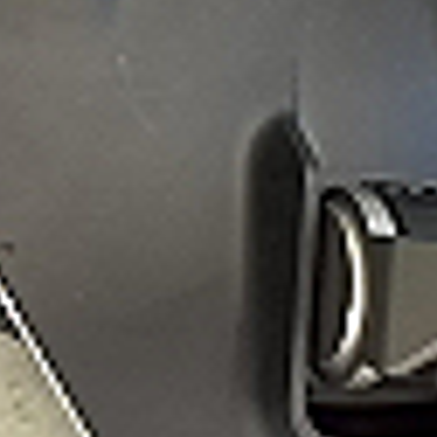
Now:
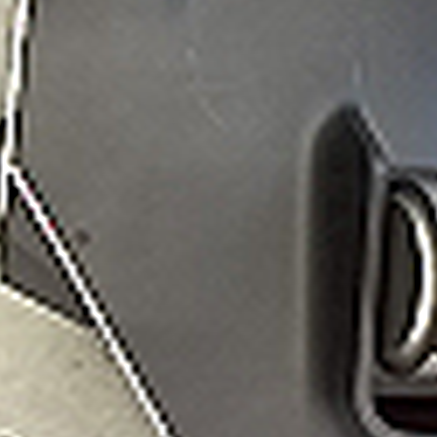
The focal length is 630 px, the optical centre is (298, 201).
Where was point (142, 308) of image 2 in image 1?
[68, 318]
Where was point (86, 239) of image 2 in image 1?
[10, 251]
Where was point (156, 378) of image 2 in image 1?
[80, 386]
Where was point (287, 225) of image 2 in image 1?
[221, 233]
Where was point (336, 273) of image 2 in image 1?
[270, 282]
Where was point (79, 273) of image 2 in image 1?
[3, 286]
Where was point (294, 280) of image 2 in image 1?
[227, 289]
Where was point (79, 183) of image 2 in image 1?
[4, 192]
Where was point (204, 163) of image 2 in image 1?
[135, 170]
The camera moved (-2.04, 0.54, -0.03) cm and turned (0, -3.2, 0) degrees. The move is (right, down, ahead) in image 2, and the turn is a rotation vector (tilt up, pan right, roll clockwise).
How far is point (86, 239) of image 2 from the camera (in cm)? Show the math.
In image 1: (10, 251)
Lens distortion: small
Corrected for the turn = (10, 251) rotated by (0, 3.2, 0) degrees = (52, 250)
Shift in x = 52 − 86 = -34 px
Pixels from centre = 52 − 298 = -246 px
Depth = (focal length × move right − pixels from centre × move ahead) ÷ shift = (630 × (-2.04) − (-246) × (-0.03)) ÷ (-34) = (-1285.2 − 7.38) ÷ (-34) = -1292.58 ÷ (-34) = 38.0 cm
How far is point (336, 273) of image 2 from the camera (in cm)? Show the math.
In image 1: (270, 282)
Lens distortion: small
Corrected for the turn = (270, 282) rotated by (0, 3.2, 0) degrees = (305, 282)
Shift in x = 305 − 336 = -31 px
Pixels from centre = 305 − 298 = 7 px
Depth = (focal length × move right − pixels from centre × move ahead) ÷ shift = (630 × (-2.04) − 7 × (-0.03)) ÷ (-31) = (-1285.2 − (-0.21)) ÷ (-31) = -1284.99 ÷ (-31) = 41.5 cm
